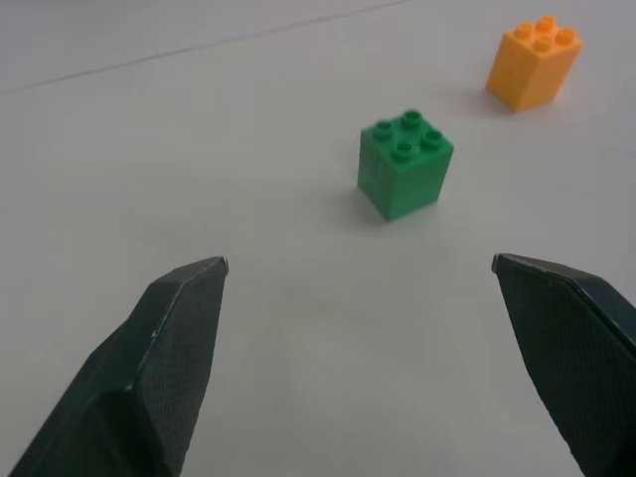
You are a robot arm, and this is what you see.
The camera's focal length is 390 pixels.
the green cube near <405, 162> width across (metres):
0.049
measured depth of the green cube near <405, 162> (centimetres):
16.6
